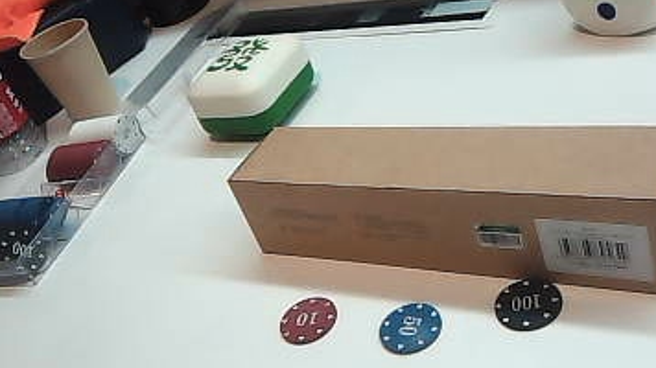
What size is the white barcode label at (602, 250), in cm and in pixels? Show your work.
Real span ≈ 5.9 cm
Opposite edges: (540, 245), (650, 254)
Span in pixels = sqrt((650 - 540)^2 + (254 - 245)^2) = 110 px
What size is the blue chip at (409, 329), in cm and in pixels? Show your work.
Real span ≈ 3.7 cm
Opposite edges: (382, 343), (438, 315)
Span in pixels = sqrt((438 - 382)^2 + (343 - 315)^2) = 63 px
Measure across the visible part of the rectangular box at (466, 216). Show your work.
Real span ≈ 8.9 cm
Opposite edges: (466, 129), (466, 273)
Span in pixels = 273 - 129 = 144 px
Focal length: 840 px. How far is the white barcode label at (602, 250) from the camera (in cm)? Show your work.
Depth = focal length * real span / span in pixels = 840 * 5.9 / 110 = 45.1 cm
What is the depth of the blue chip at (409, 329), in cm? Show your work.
Depth = focal length * real span / span in pixels = 840 * 3.7 / 63 = 49.3 cm
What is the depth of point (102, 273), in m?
0.67
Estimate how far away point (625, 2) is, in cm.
64.9
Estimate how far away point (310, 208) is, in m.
0.55
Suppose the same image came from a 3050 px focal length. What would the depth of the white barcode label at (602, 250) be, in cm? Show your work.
Depth = focal length * real span / span in pixels = 3050 * 5.9 / 110 = 163.6 cm
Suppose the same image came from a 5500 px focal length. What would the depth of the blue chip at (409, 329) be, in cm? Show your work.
Depth = focal length * real span / span in pixels = 5500 * 3.7 / 63 = 323.0 cm
